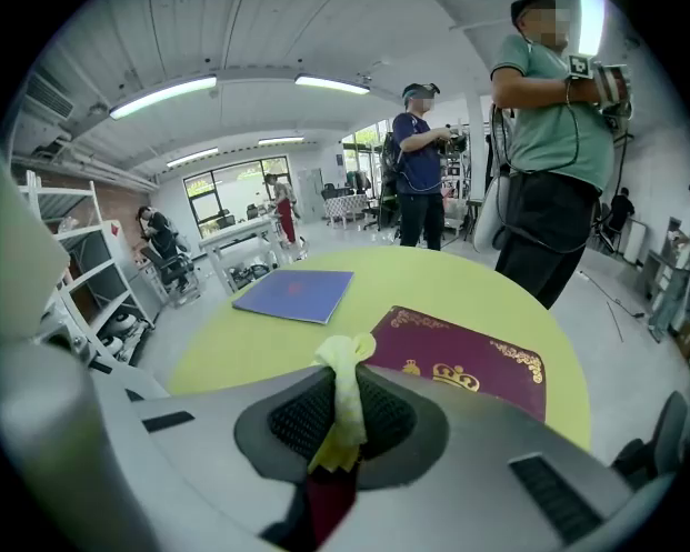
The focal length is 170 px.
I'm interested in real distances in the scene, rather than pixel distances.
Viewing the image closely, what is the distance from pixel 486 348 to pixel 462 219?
11.895 feet

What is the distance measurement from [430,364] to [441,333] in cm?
3.5

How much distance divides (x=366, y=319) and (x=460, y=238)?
11.184ft

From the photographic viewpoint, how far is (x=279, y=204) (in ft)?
10.37

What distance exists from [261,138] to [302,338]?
5.43m

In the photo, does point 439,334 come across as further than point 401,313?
No

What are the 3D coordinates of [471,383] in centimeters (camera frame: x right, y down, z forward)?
(9.2, 7.7, 9.1)

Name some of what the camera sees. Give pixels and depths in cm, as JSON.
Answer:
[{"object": "book", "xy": [476, 367], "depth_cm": 10.1}, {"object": "cloth", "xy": [345, 400], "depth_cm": 8.8}]

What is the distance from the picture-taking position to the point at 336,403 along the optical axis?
0.09 metres

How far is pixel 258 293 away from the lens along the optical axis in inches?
12.72

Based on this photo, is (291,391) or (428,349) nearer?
(291,391)

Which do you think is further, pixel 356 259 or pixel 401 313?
pixel 356 259

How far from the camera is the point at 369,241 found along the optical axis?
307.4cm

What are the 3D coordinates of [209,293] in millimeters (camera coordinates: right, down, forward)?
(-2039, 252, 2119)

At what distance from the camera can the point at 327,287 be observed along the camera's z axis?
31.6 centimetres

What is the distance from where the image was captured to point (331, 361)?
0.316 feet

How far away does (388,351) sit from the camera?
131mm

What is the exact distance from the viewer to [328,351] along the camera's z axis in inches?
3.94
